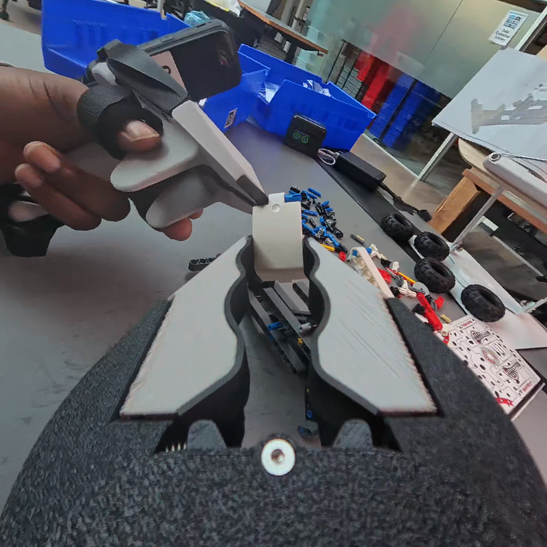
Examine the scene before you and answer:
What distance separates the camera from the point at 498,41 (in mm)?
3111

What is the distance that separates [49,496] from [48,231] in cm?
20.3

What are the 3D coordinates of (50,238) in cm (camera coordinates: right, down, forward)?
(-15.7, -2.6, 21.1)

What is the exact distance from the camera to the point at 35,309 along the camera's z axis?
190 mm

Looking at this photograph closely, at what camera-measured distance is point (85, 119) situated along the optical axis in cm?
14.9

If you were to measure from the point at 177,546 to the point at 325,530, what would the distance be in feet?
0.070

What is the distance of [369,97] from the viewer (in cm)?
469.3

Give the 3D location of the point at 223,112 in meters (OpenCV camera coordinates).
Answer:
(-0.074, -0.245, 0.440)

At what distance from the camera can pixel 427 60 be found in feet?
12.266

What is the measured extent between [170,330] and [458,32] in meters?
4.967

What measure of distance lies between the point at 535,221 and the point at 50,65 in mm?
1751

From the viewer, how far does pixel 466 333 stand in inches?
14.13

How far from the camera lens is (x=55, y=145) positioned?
17.8 centimetres

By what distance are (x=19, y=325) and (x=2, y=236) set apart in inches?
3.25

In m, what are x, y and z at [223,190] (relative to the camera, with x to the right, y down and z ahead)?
(-0.029, -0.049, 0.171)

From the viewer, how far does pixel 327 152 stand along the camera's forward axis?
0.644m

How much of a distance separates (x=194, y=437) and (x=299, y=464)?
21 mm

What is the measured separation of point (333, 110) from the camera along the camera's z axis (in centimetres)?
62.8
